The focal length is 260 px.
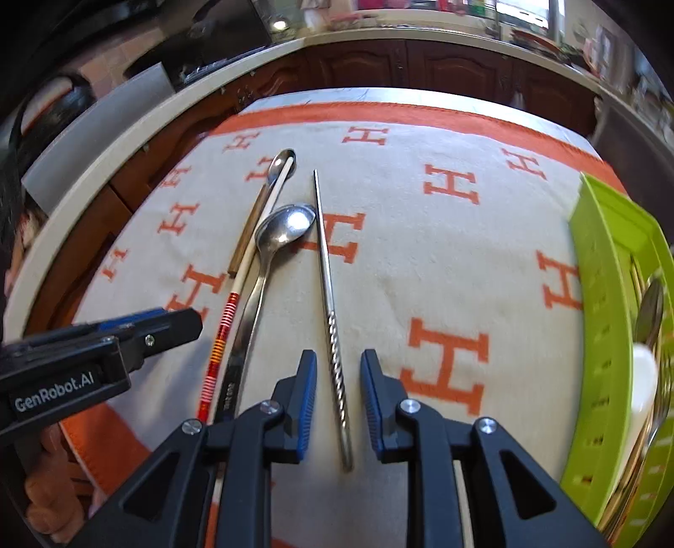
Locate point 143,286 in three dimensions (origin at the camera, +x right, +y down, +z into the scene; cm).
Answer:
(-17.7, -0.3, 18.6)

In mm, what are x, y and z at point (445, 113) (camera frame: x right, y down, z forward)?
(140, -230, 256)

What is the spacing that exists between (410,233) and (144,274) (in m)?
0.235

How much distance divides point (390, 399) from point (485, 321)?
0.077m

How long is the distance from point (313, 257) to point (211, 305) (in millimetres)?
77

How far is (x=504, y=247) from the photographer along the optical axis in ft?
0.481

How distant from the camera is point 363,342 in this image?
5.24 inches

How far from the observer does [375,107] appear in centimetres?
28.3

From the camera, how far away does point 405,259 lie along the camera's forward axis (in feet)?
0.507

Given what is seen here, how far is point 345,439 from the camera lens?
10.9cm

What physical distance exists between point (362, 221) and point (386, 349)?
9.2cm

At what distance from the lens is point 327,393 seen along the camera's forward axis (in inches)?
4.82

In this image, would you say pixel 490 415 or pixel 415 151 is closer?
pixel 490 415

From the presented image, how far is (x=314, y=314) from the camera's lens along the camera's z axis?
0.479 ft

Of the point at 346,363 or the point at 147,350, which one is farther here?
the point at 346,363

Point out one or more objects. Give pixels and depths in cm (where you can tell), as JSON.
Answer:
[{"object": "desk", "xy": [421, 261], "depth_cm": 15.2}, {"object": "green tray", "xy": [607, 295]}]

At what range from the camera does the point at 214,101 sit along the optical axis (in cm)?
39.6
